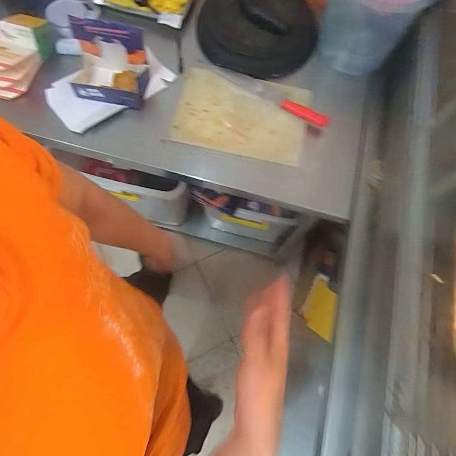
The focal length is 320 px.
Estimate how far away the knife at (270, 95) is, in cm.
88.2
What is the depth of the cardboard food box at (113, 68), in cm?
79.7
